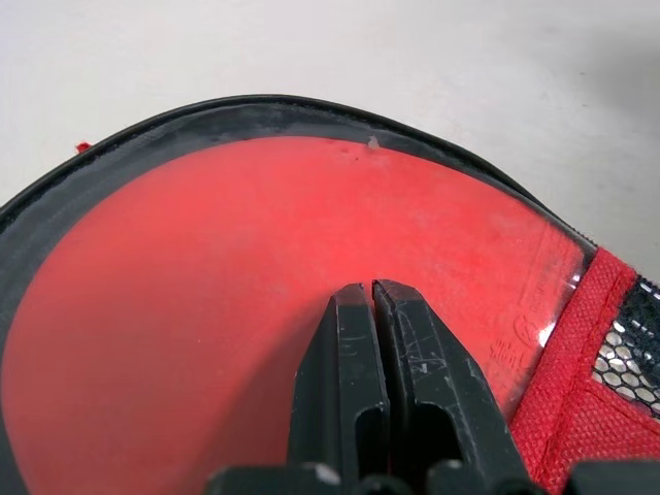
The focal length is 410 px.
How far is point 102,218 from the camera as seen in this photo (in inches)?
4.75

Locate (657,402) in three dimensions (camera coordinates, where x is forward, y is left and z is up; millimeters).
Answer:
(94, -77, -36)

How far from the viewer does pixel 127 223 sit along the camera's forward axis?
0.119 metres

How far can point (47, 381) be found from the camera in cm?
9.3

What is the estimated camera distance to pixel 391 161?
14.0 centimetres

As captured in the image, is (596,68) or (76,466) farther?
(596,68)

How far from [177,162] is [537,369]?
0.123 meters

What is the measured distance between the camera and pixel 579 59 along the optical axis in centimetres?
22.9

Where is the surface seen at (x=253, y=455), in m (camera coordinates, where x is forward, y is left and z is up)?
(0.087, 0.017, -0.045)

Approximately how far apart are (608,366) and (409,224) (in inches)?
2.50

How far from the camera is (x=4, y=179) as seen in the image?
5.94 inches

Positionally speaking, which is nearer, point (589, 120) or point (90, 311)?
point (90, 311)

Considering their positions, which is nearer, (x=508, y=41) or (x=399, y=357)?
(x=399, y=357)

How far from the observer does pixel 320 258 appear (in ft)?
0.381

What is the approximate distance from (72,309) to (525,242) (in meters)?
0.128

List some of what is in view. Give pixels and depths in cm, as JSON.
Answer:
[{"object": "table tennis paddle", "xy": [207, 300], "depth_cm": 10.6}]

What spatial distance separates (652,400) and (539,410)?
0.091 feet

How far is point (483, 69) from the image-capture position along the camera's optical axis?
0.224 m
